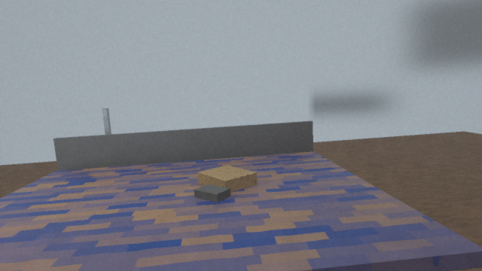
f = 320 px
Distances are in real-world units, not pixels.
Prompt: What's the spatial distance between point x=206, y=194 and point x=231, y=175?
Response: 10.8 centimeters

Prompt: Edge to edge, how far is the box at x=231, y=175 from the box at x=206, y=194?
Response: 0.9 centimeters

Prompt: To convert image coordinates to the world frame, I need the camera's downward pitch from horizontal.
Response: 8 deg

